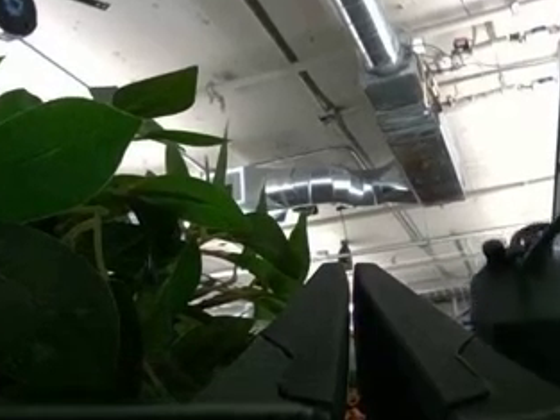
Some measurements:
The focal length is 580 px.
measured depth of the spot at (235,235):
21.8 centimetres
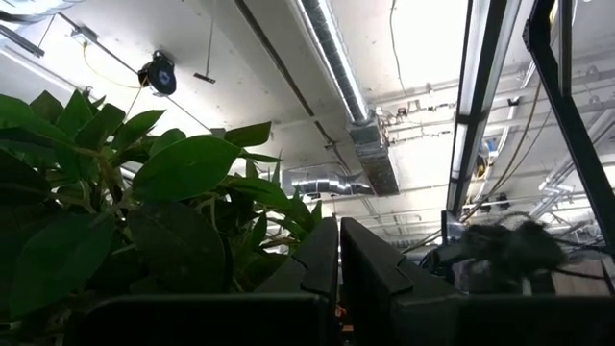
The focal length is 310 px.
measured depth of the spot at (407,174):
388.6 centimetres
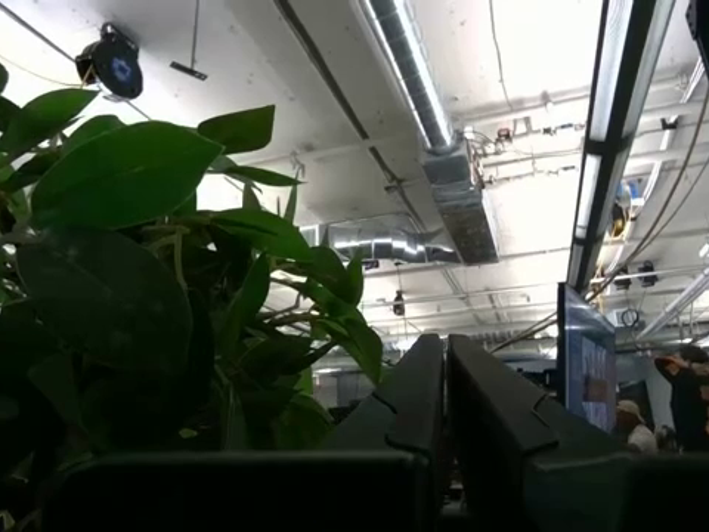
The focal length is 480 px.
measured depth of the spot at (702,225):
365.8 centimetres
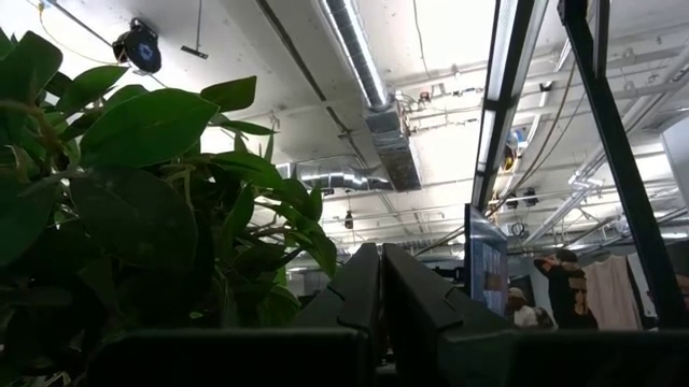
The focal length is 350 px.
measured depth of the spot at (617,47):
249.9 centimetres
